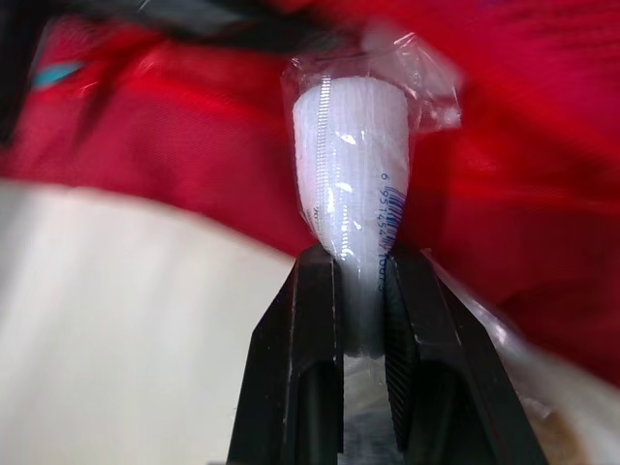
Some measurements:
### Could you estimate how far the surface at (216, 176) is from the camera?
123 mm

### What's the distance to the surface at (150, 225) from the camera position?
138 mm

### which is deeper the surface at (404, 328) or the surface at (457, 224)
The surface at (457, 224)

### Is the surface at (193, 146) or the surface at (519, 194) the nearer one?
The surface at (519, 194)

